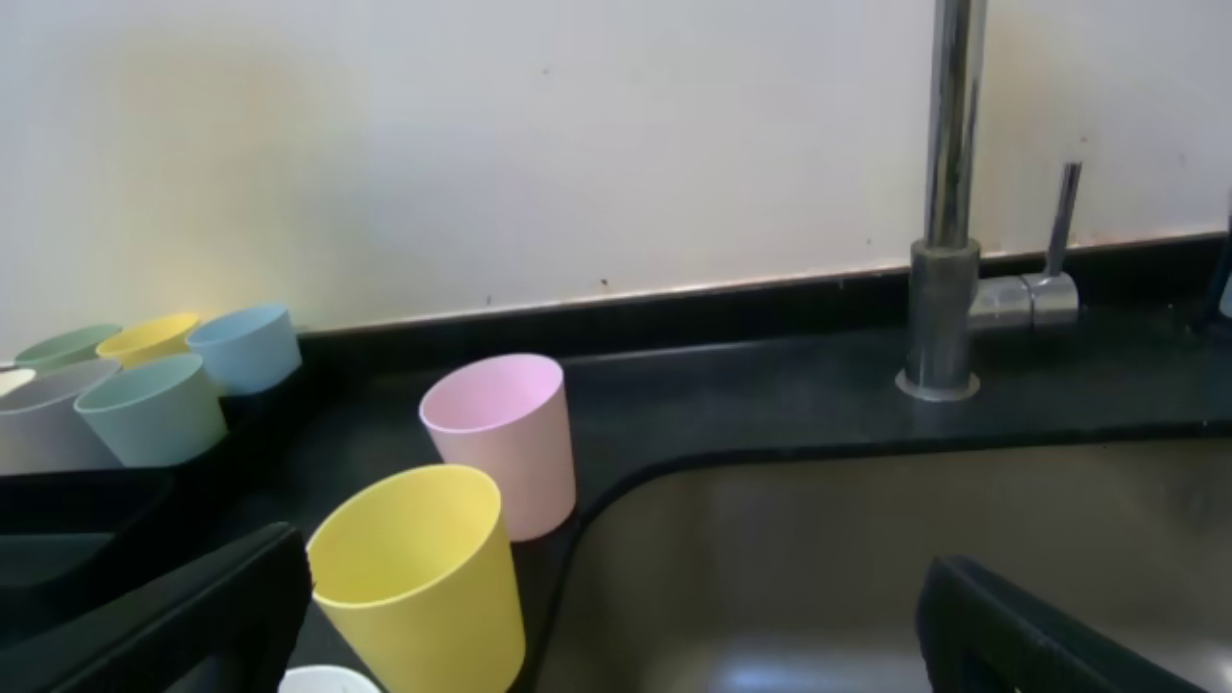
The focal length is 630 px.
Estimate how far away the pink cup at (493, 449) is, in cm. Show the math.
Real span ≈ 6.6 cm
Endpoints: (442, 456), (570, 441)
Span in the image = √((570 - 442)² + (456 - 441)²) = 129 px
Distance = focal length · real span / span in the image = 630 · 6.6 / 129 = 32.2 cm
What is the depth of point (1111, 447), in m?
0.346
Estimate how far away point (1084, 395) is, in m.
0.373
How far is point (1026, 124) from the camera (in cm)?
43.1
